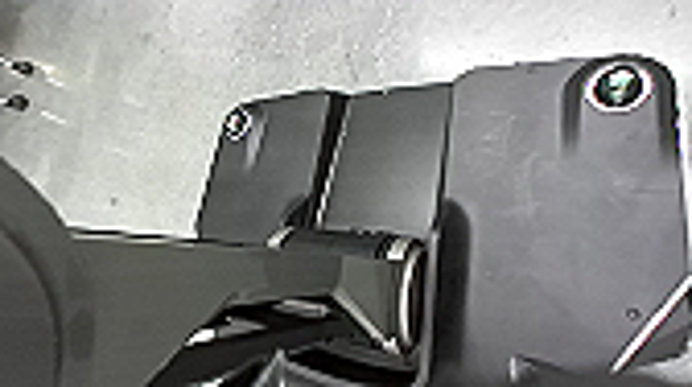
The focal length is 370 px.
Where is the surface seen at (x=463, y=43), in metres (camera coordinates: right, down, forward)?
(0.248, -0.317, 0.779)

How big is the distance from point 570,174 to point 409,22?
1.951 ft

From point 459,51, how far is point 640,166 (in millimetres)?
500

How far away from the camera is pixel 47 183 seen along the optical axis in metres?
1.471

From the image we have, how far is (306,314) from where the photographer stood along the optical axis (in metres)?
0.359

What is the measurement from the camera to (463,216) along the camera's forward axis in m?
0.419

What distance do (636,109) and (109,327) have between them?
0.477 m

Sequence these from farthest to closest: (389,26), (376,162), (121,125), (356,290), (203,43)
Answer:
(121,125), (203,43), (389,26), (376,162), (356,290)

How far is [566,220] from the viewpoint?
1.245 feet

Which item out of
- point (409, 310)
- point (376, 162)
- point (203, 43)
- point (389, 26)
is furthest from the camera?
point (203, 43)

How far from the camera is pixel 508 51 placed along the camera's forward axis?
0.734 metres

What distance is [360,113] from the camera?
0.602 m

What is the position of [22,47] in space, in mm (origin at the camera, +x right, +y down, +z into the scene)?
(-1586, -725, 1824)

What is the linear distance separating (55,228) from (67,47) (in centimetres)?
194.5

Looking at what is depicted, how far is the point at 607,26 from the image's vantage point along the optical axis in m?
0.663

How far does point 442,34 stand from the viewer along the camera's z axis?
0.803 metres

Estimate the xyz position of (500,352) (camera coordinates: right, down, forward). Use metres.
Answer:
(0.153, 0.156, 0.367)

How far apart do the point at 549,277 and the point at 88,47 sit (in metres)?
1.831

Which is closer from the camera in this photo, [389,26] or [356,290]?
[356,290]

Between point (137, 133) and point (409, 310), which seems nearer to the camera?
point (409, 310)

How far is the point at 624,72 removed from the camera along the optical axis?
38.4 cm

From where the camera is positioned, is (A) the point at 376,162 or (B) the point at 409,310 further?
(A) the point at 376,162

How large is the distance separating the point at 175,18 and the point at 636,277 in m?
1.433
